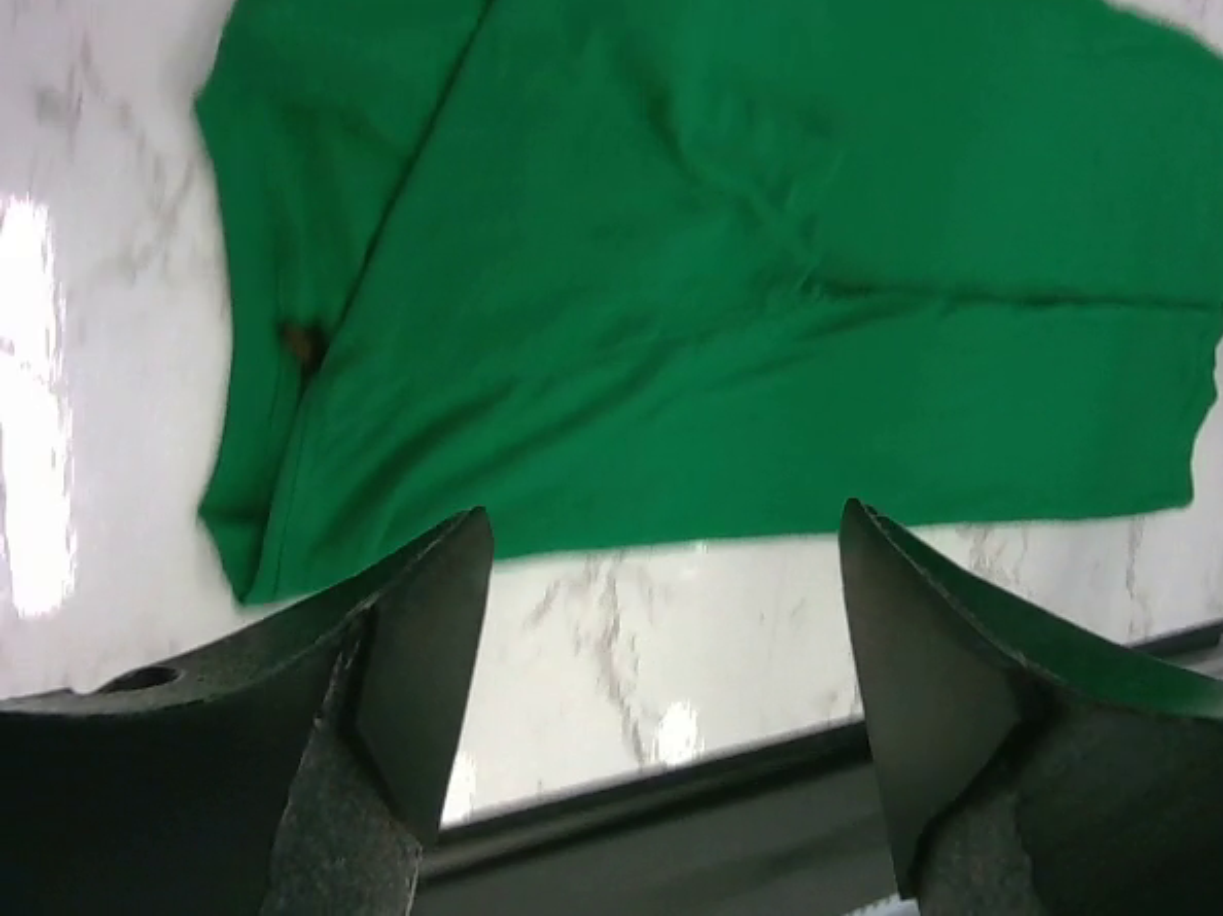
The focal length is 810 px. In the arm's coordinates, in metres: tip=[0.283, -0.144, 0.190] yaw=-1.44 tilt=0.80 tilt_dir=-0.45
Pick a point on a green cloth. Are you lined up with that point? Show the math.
Green cloth: at (680, 235)
Going straight down, the gripper lands at: (434, 378)
Error right in the picture ≈ 0.103 m
Error up in the picture ≈ 0.050 m
Picture right, in the arm's axes = (cos(yaw), sin(yaw)) = (cos(-1.44), sin(-1.44)) = (0.130, -0.991)
Picture up, in the arm's axes = (-sin(yaw), cos(yaw)) = (0.991, 0.130)
Move = error right · picture right + error up · picture up = 0.103 · (0.130, -0.991) + 0.050 · (0.991, 0.130) = (0.063, -0.096) m
Goal = tip + move = (0.283, -0.144) + (0.063, -0.096) = (0.346, -0.240) m
Distance to move = √(0.063² + (-0.096)²) = 0.115 m
Lined up (within 0.02 m)? 0.115 ≥ 0.02, so no
